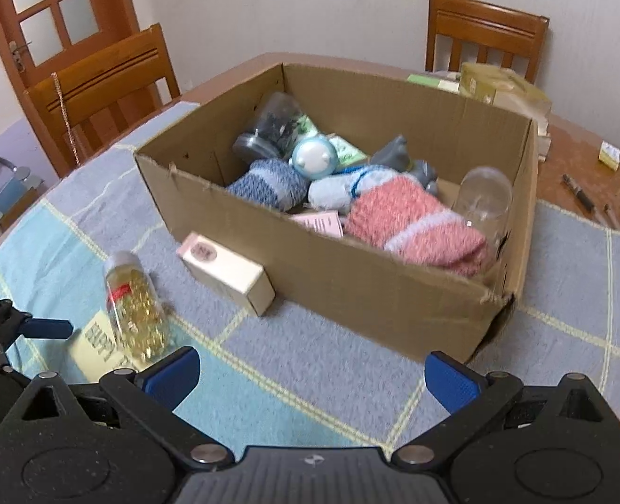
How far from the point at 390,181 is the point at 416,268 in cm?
9.8

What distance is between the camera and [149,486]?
0.042 m

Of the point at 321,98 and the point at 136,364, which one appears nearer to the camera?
the point at 136,364

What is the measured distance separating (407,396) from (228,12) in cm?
169.2

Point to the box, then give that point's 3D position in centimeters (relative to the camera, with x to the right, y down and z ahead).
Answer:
[507,88], at (24.9, -21.1, 35.7)

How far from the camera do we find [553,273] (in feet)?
0.879

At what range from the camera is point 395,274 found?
16.9 centimetres

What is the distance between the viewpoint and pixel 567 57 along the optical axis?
0.738 meters

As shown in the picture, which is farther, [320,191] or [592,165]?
[592,165]

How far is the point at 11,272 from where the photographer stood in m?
0.331

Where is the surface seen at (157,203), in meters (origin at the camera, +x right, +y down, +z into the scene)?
(-0.137, -0.045, 0.294)

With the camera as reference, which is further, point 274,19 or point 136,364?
point 274,19

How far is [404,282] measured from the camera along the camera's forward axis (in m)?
0.168

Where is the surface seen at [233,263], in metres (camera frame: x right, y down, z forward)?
(-0.057, 0.008, 0.254)

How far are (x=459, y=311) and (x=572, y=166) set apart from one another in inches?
15.83

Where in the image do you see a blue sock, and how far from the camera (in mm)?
(269,184), 317 mm

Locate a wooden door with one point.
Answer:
(43, 5)

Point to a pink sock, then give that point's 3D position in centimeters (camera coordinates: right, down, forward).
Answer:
[415, 226], at (6.4, -1.6, 20.5)

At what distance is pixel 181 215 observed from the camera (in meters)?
0.271

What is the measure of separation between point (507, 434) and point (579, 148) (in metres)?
0.570

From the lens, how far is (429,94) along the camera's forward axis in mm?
300
